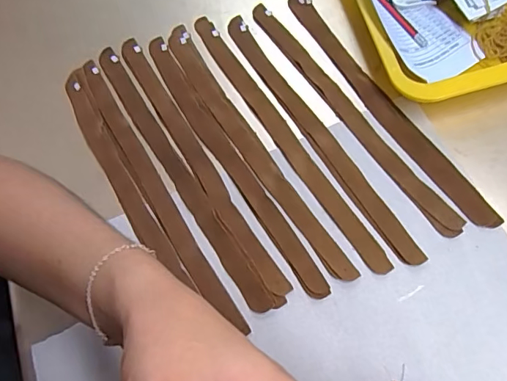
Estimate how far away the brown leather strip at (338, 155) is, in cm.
43.9
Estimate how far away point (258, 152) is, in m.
0.43
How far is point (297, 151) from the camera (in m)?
0.44
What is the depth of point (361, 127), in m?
0.44
